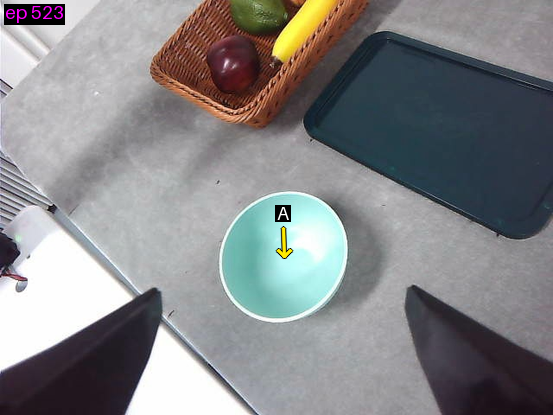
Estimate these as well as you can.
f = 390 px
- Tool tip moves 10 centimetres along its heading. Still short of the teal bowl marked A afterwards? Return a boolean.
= true
